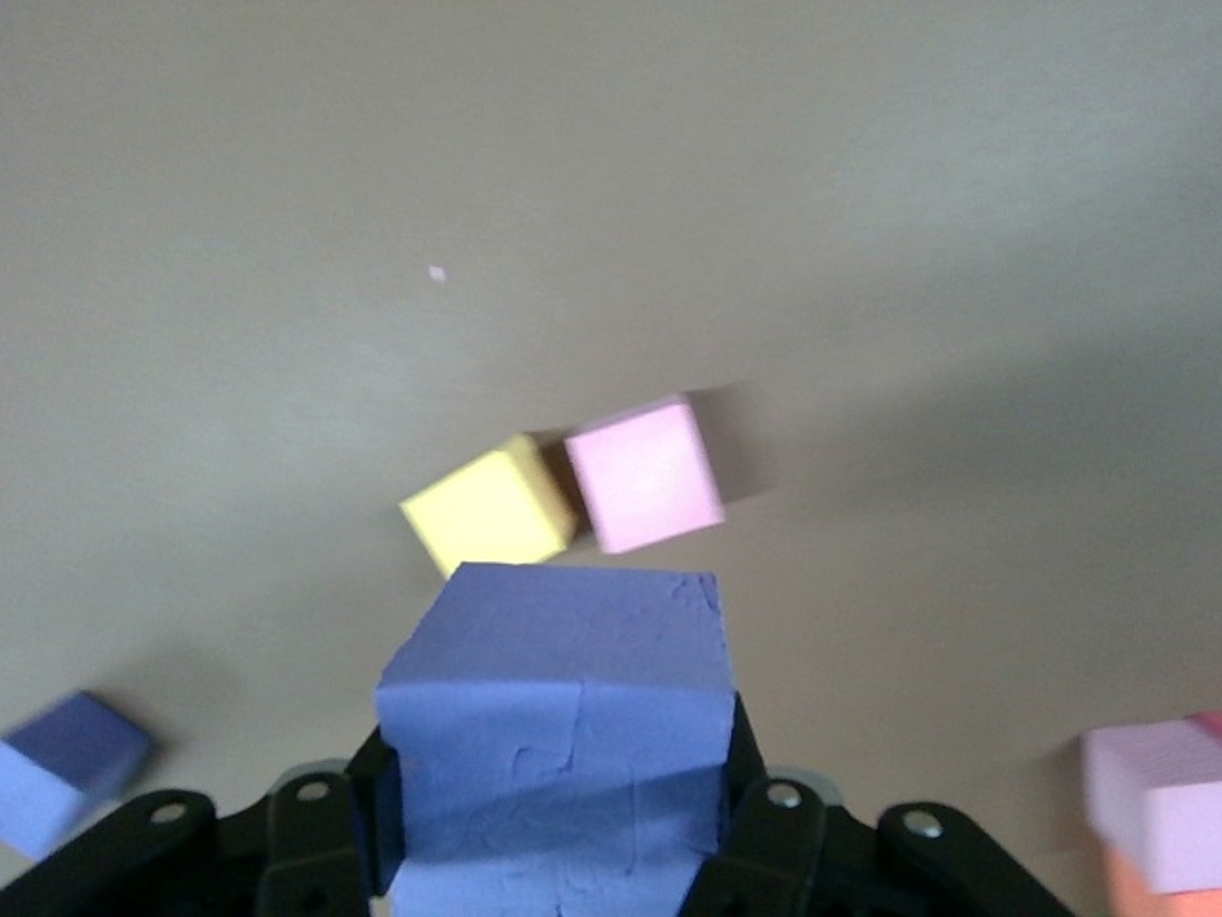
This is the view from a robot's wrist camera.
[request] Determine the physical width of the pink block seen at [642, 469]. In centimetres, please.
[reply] I'd say 6.4 centimetres.
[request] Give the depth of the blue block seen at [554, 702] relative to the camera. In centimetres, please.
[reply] That's 12.6 centimetres.
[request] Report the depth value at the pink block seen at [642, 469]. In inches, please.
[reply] It's about 14.6 inches away.
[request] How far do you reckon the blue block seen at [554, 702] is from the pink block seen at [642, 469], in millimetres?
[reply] Approximately 251 millimetres.
